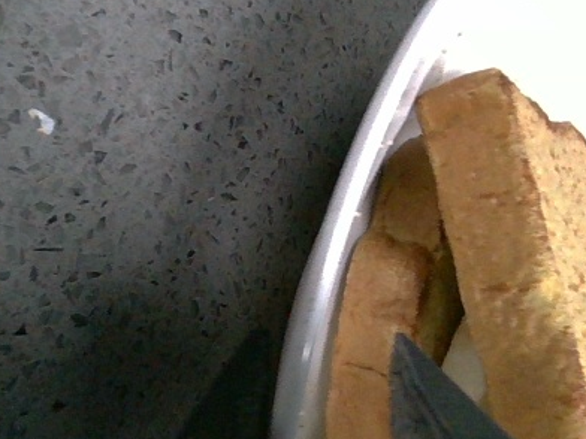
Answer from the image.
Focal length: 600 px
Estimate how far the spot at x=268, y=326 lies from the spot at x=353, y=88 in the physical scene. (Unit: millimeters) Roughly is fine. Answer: 59 mm
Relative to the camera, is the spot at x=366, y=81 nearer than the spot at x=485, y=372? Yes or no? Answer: no
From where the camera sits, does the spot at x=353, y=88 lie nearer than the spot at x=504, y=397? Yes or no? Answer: no
